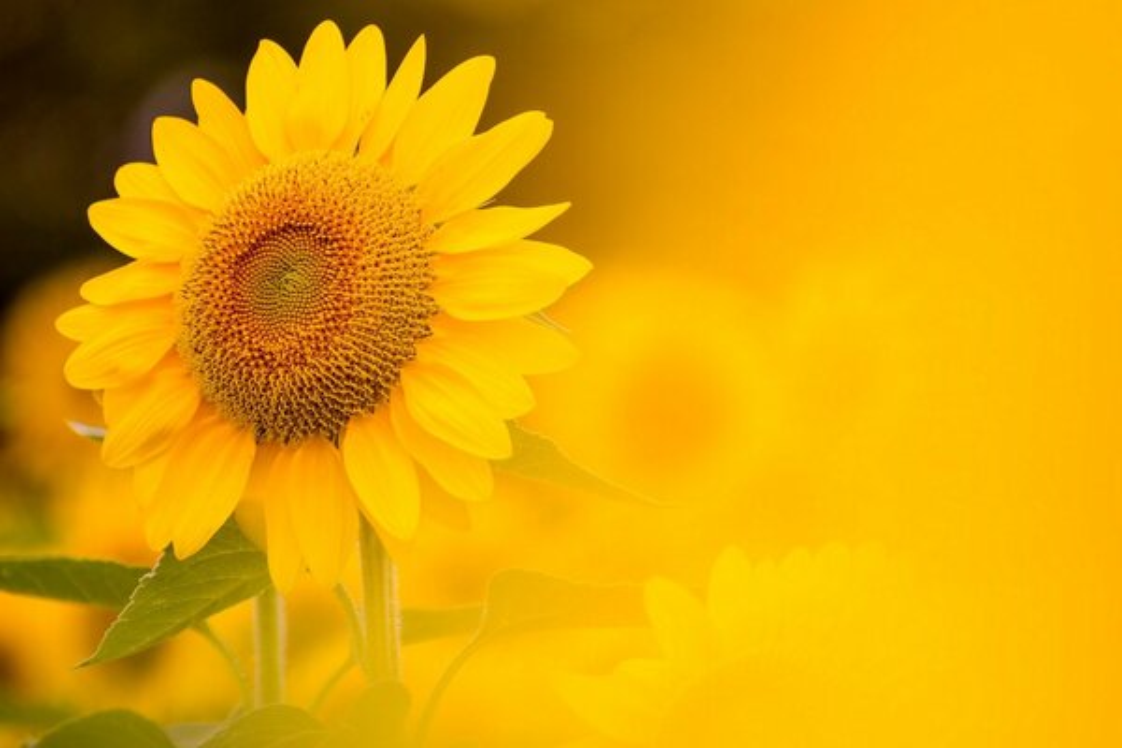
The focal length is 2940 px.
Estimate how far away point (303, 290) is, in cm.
93.8
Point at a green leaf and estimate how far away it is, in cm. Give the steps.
Pixel: (186, 593)
Endpoints: (83, 662), (257, 548)
Size in the image = √((257 − 83)² + (662 − 548)²) = 208 px
True size ≈ 6.3 cm
Depth = focal length × true size / size in the image = 2940 × 6.3 / 208 = 89.0 cm
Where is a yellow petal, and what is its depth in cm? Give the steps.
Pixel: (505, 279)
Endpoints: (431, 292), (591, 266)
Size in the image = √((591 − 431)² + (292 − 266)²) = 162 px
True size ≈ 4.9 cm
Depth = focal length × true size / size in the image = 2940 × 4.9 / 162 = 88.9 cm
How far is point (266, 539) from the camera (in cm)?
90.0
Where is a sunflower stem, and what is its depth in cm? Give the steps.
Pixel: (380, 608)
Endpoints: (365, 518), (386, 679)
Size in the image = √((386 − 365)² + (679 − 518)²) = 162 px
True size ≈ 4.9 cm
Depth = focal length × true size / size in the image = 2940 × 4.9 / 162 = 88.9 cm
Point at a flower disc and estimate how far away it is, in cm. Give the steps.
Pixel: (307, 296)
Endpoints: (251, 427), (363, 165)
Size in the image = √((363 − 251)² + (427 − 165)²) = 285 px
True size ≈ 9.0 cm
Depth = focal length × true size / size in the image = 2940 × 9.0 / 285 = 92.8 cm
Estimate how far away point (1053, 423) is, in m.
1.171
